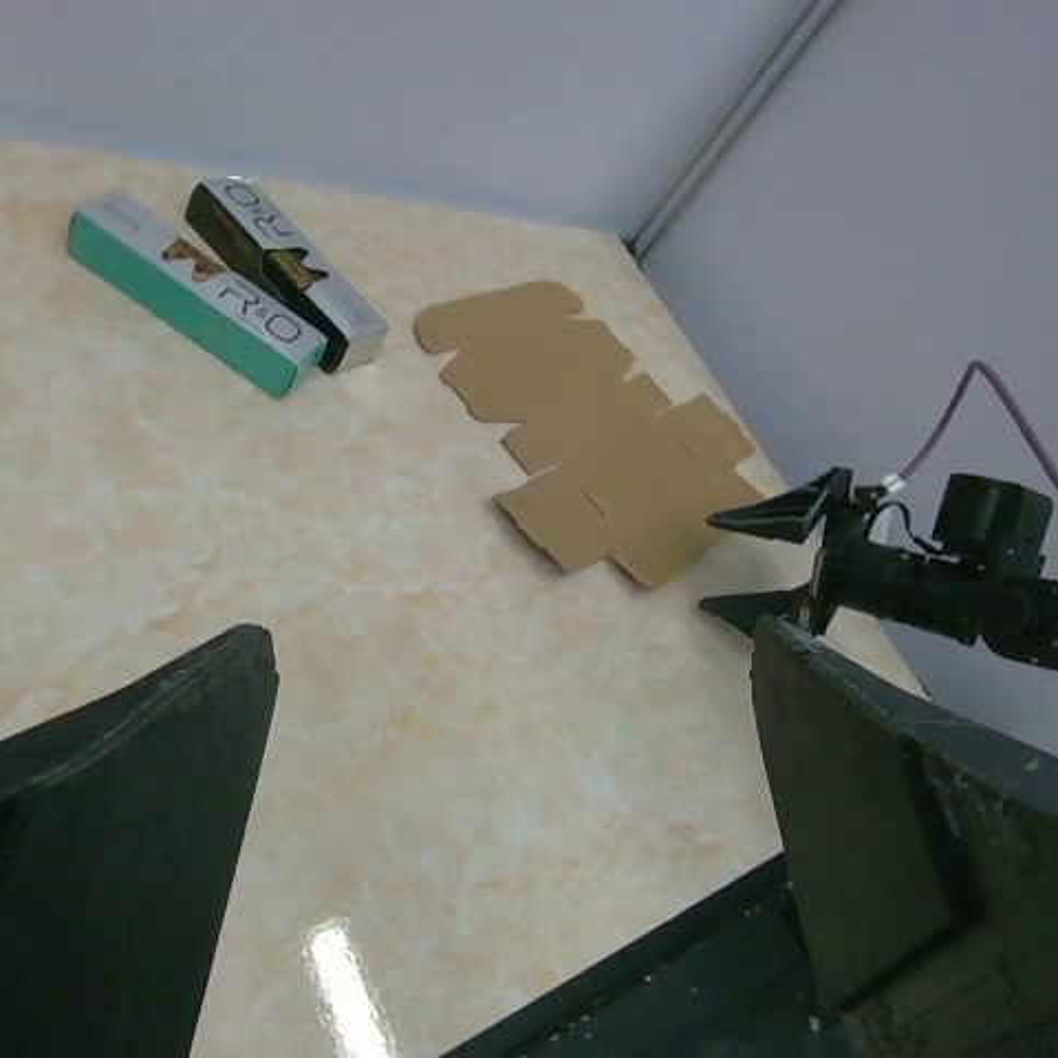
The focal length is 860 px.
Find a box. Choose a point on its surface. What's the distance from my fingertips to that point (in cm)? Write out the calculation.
Where the fingertips would meet: pixel (508, 641), depth ≈ 14.9 cm
Box: pixel (250, 232), depth ≈ 67.1 cm
Forward = object depth − fingertip depth = 67.1 − 14.9 = 52.2 cm
Right of the fingertips ≈ -19.9 cm
Down from the fingertips ≈ -25.2 cm
Straight-line distance = √(forward² + right² + down²) = √(52.2² + (-19.9)² + (-25.2)²) = 61.3 cm
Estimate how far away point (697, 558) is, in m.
0.783
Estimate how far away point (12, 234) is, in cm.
60.5
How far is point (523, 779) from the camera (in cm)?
55.8
